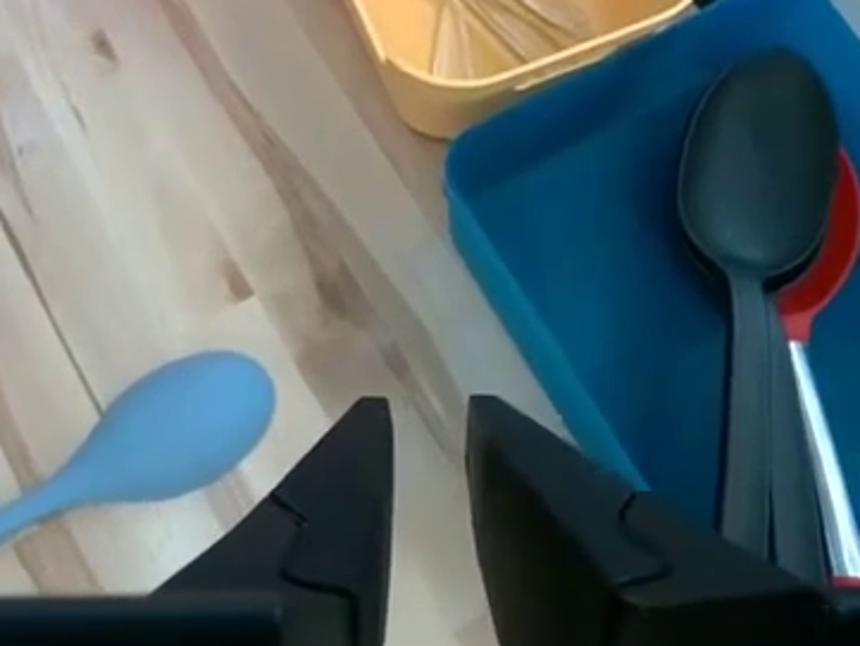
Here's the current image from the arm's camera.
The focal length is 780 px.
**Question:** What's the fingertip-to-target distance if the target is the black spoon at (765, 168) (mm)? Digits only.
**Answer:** 289

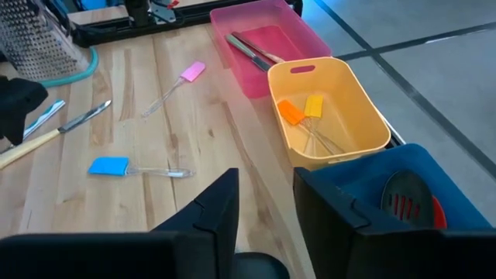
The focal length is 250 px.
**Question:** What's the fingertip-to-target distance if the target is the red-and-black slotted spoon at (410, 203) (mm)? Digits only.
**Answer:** 326

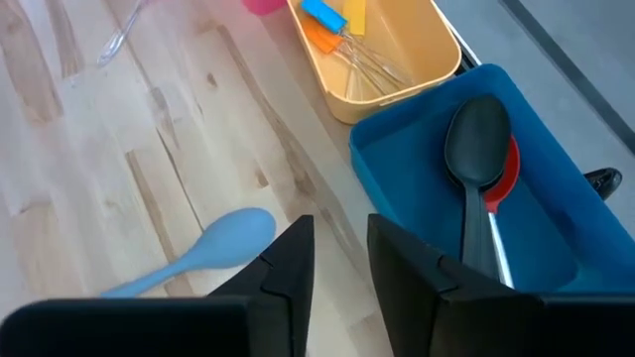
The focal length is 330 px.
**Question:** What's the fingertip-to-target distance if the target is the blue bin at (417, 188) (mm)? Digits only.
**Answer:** 277

